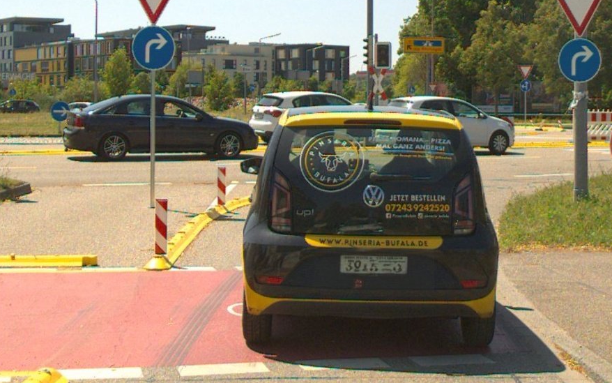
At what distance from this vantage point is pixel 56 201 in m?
16.7

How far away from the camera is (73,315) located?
8.14m

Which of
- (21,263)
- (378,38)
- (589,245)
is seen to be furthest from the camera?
(378,38)

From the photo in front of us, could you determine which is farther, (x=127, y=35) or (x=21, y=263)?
(x=127, y=35)

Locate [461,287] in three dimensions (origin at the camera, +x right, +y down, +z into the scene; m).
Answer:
(0.89, 0.52, 6.46)

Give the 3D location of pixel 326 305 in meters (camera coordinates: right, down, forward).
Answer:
(0.12, 0.62, 6.51)

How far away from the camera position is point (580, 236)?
12.6 meters

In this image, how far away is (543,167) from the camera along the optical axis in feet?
81.9

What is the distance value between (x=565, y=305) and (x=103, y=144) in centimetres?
1849

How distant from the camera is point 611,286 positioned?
31.2 ft

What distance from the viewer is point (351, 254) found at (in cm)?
650

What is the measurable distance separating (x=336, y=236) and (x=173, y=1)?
996cm

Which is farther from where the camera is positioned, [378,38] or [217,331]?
[378,38]

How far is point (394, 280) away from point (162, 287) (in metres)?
3.21

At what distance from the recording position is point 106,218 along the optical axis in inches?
576

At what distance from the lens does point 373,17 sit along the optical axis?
51878 mm

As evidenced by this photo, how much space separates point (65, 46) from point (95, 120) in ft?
33.0

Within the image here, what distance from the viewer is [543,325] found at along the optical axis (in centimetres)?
789

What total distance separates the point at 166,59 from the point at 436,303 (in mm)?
10283

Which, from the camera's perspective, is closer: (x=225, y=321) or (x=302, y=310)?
(x=302, y=310)

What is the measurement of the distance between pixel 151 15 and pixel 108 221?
129 inches

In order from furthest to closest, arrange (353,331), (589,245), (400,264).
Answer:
(589,245) > (353,331) > (400,264)

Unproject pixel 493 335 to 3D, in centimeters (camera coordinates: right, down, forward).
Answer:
(112, 82, 678)
